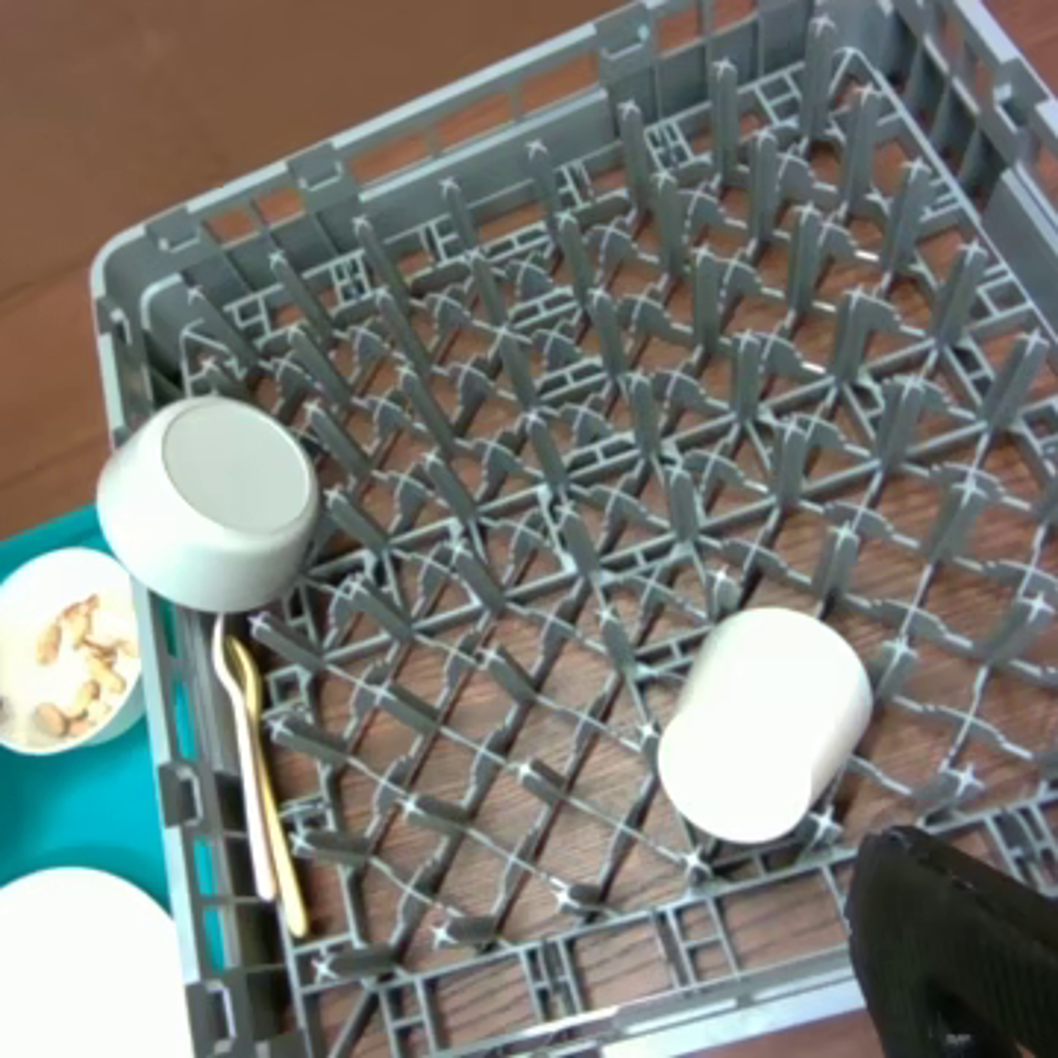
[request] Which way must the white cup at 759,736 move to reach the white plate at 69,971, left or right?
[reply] left
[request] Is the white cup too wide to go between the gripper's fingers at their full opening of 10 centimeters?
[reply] no
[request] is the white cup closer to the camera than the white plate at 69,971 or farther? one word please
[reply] closer
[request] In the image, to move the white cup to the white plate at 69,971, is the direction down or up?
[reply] down
